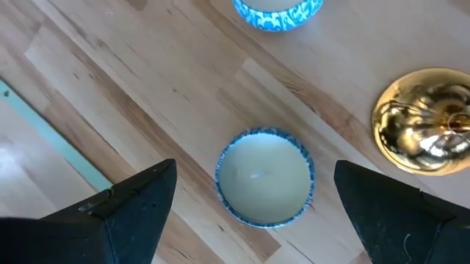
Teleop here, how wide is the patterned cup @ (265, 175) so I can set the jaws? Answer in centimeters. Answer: 5.9 centimeters.
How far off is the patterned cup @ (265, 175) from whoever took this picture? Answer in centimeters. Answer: 14.4 centimeters.
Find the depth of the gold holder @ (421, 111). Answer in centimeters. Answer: 13.9 centimeters.
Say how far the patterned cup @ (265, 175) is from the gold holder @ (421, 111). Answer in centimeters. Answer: 10.0 centimeters.
